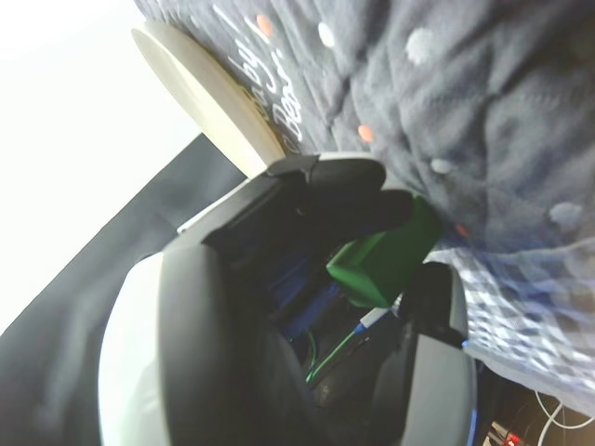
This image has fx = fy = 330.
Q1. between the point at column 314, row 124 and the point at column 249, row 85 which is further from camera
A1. The point at column 249, row 85.

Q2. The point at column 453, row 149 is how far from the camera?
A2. 4.9 in.

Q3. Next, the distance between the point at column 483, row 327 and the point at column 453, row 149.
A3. 7.5 in.

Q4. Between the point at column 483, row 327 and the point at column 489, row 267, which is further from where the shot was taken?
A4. The point at column 483, row 327.

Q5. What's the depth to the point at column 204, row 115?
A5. 16.7 in.

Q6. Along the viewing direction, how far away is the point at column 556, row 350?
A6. 7.4 in.

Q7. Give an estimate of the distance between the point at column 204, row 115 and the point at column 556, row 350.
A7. 17.4 in.

